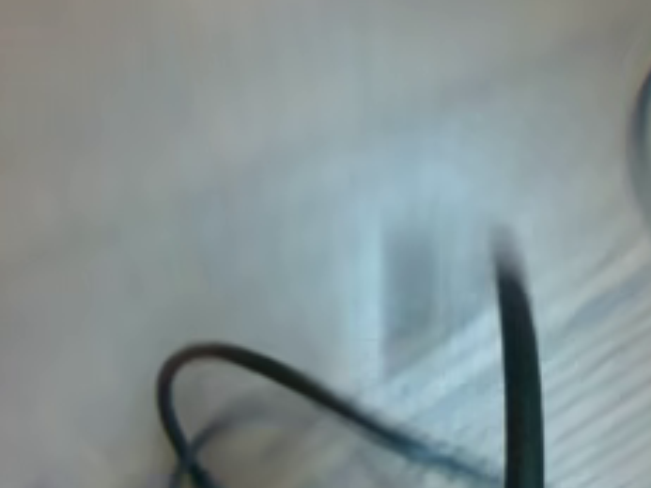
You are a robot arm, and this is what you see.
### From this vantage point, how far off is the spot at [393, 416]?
14.7 in

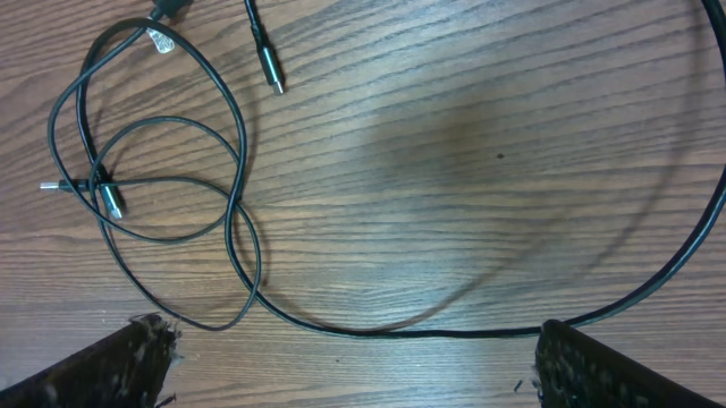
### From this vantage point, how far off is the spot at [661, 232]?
8.5 in

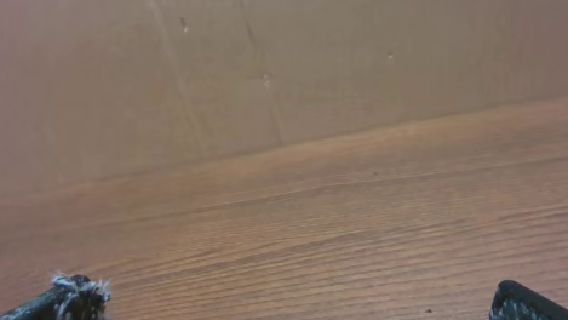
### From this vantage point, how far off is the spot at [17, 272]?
21.2 in

